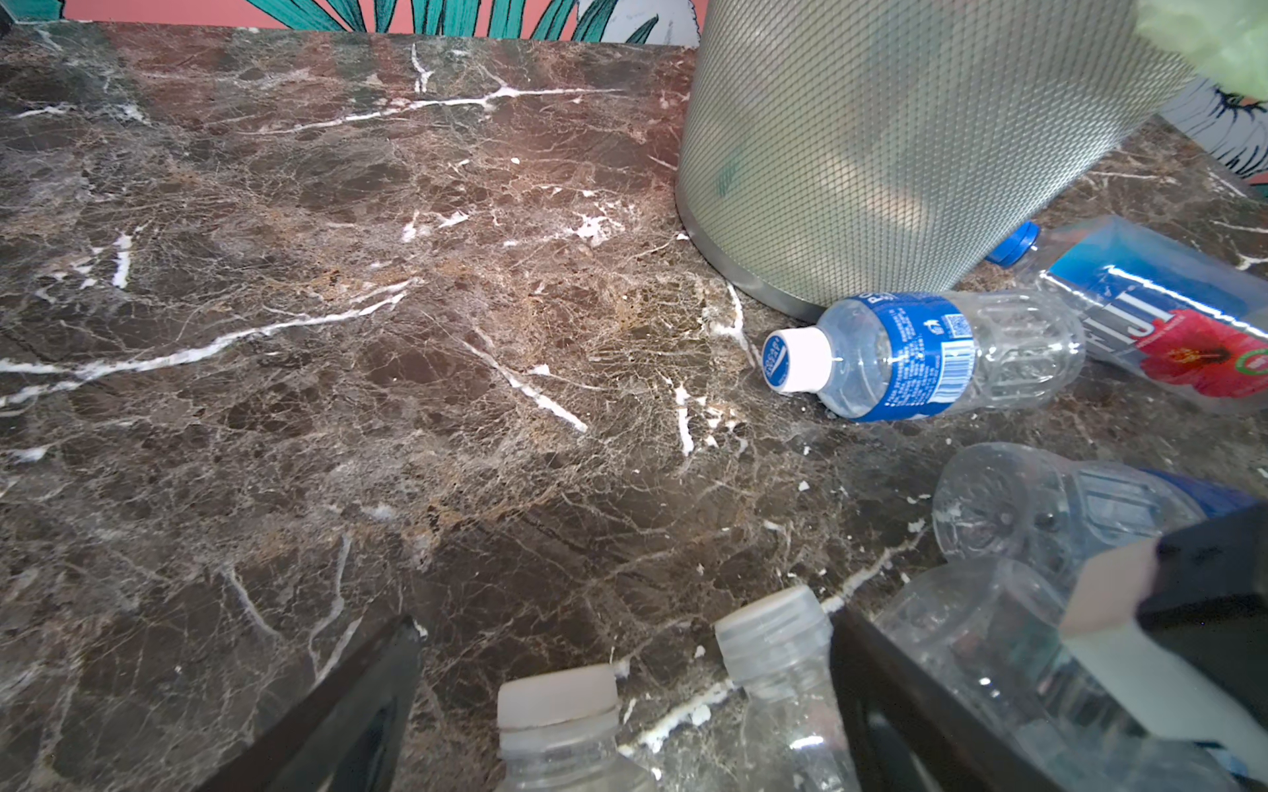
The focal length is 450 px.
**What is the distance between the camera and the pale ribbed bottle cap at (557, 711)? Tell me briefly.**
13.7 cm or so.

**What's the overall length of the pale ribbed bottle cap at (557, 711)? Tell me briefly.**
I'd guess 3.8 cm.

**Let me know the length of the Pocari bottle at (895, 356). Tell me briefly.**
That's around 16.6 cm.

**What's the length of the vector from the pale ribbed bottle cap at (557, 711) to the Pocari bottle at (895, 356)? Tell me briefly.**
About 19.5 cm apart.

**Give me the depth of the Pocari bottle at (895, 356). Tell me briefly.**
20.8 cm, roughly.

